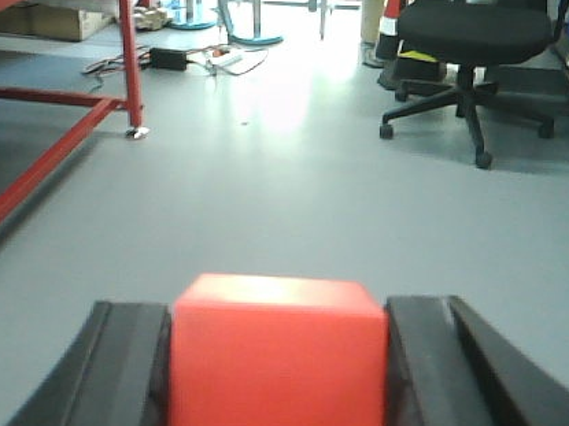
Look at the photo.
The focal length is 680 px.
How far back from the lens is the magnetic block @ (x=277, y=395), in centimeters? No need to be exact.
10 centimeters

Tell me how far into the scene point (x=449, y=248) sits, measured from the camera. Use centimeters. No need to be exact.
187 centimeters

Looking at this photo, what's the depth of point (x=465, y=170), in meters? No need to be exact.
2.23 meters

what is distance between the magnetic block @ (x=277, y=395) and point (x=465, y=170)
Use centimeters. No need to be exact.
222 centimeters

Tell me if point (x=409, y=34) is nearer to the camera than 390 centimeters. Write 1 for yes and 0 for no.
1

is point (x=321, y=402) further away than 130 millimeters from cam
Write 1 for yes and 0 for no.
0

